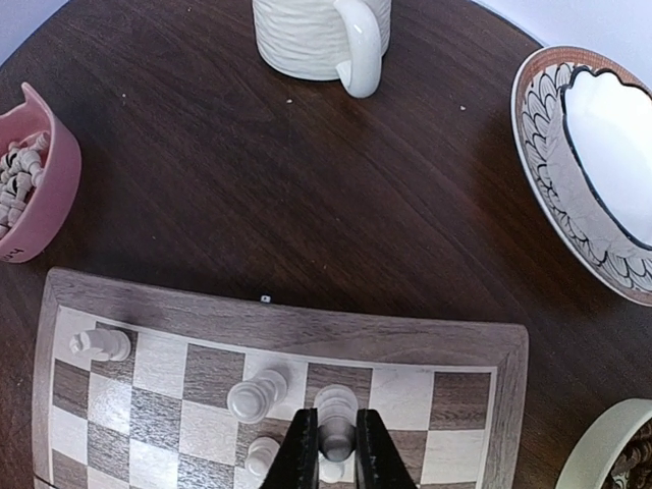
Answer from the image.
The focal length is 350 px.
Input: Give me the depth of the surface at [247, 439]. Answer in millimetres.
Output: 146 millimeters.
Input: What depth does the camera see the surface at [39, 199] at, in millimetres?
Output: 172 millimeters.
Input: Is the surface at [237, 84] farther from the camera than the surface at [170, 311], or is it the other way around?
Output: The surface at [237, 84].
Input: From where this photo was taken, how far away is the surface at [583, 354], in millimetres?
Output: 177 millimeters.
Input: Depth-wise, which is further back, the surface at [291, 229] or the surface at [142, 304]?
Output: The surface at [291, 229].
